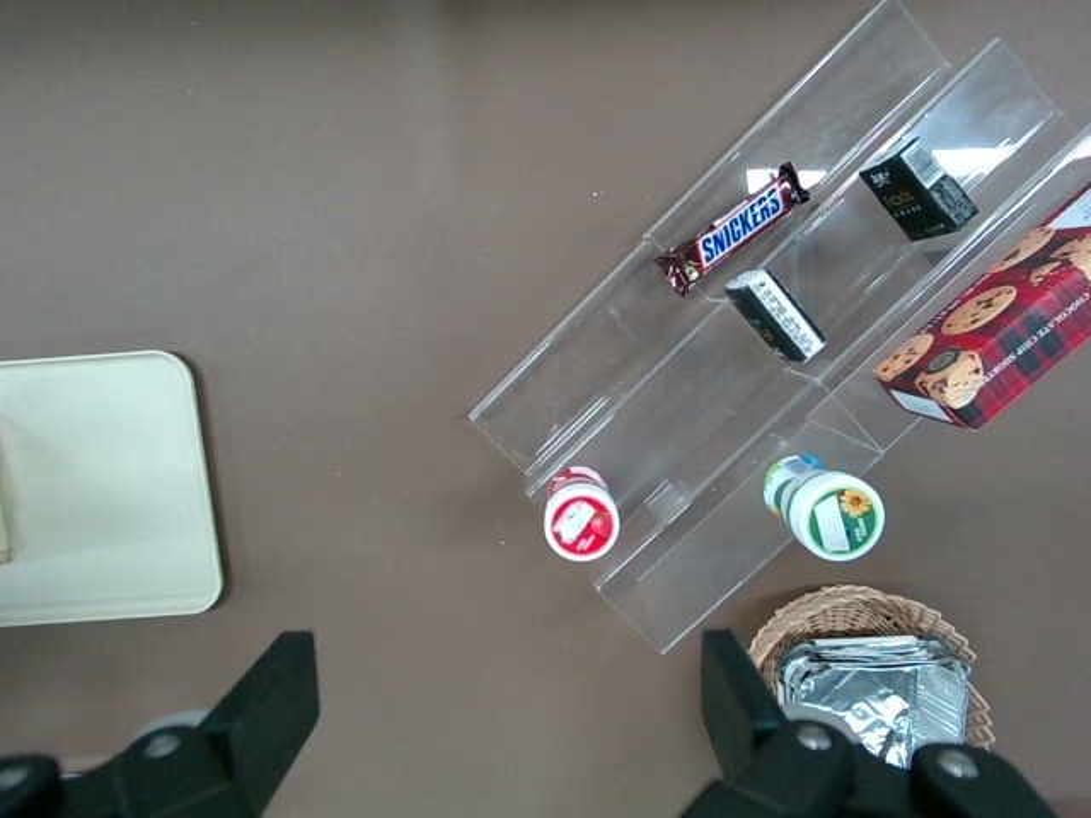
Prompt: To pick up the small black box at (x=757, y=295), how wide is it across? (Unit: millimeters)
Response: It measures about 35 millimetres.

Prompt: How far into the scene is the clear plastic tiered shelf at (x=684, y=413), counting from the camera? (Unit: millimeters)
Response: The depth is 630 millimetres.

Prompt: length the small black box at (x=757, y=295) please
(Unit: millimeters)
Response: About 74 millimetres.

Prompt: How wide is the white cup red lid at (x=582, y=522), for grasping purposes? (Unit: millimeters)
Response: Best guess: 48 millimetres.

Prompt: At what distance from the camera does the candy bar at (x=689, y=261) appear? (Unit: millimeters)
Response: The depth is 538 millimetres.

